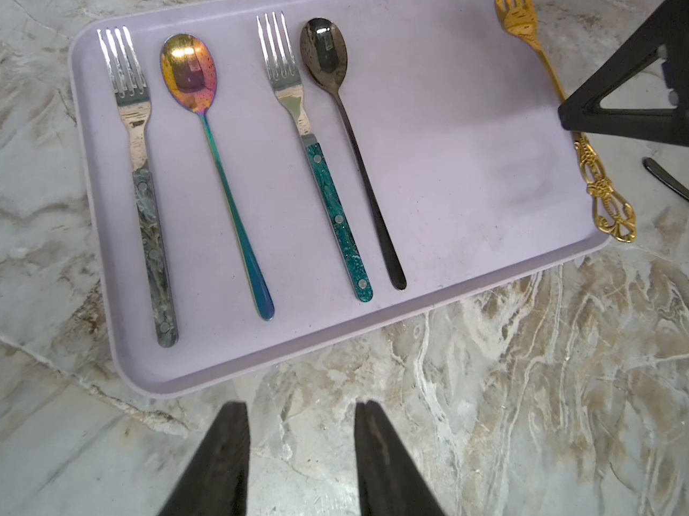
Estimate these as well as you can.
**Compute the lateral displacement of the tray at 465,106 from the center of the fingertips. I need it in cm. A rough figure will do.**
Right by 13cm

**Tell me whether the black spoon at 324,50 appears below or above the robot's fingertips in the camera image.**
Above

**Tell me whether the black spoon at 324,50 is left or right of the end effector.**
Right

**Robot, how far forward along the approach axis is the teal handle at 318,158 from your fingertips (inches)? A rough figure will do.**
8in

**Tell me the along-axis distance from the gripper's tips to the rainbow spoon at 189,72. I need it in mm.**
218mm

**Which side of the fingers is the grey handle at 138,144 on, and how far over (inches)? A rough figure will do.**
Left by 5in

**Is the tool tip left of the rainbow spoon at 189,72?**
No

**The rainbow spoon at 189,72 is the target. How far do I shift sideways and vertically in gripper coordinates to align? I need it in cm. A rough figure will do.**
Left by 9cm, then up by 5cm

